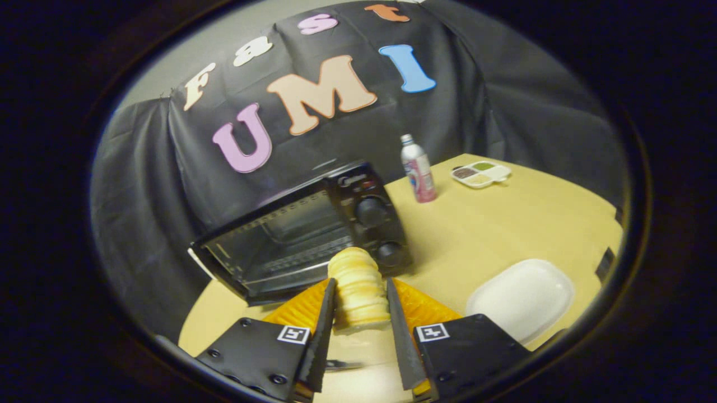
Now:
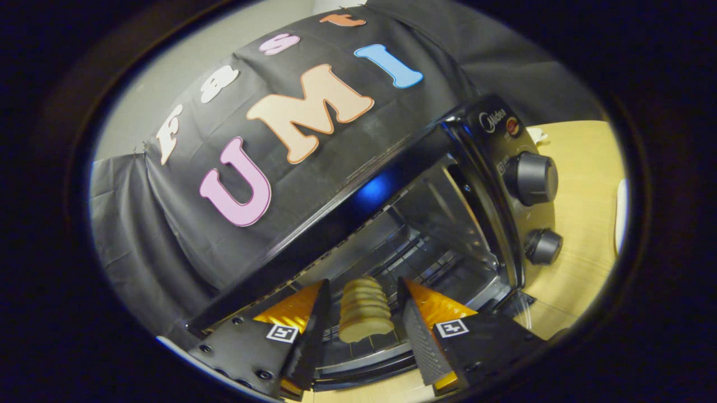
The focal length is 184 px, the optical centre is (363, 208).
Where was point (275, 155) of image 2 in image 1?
[281, 124]
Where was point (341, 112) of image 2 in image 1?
[344, 102]
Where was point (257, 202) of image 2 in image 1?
[258, 156]
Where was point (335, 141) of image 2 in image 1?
[332, 125]
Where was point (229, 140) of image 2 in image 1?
[248, 103]
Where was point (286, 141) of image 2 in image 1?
[292, 116]
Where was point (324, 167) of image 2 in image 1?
[317, 143]
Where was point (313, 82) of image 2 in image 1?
[330, 70]
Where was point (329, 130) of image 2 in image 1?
[330, 115]
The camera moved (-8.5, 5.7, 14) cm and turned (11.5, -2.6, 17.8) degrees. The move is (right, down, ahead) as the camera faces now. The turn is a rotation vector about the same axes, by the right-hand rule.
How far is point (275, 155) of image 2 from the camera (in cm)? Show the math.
In image 1: (281, 124)
Lens distortion: too large to triangulate
Estimated depth ~ 51.5 cm
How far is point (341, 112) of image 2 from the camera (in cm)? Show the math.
In image 1: (344, 102)
Lens distortion: too large to triangulate
Estimated depth ~ 50.1 cm
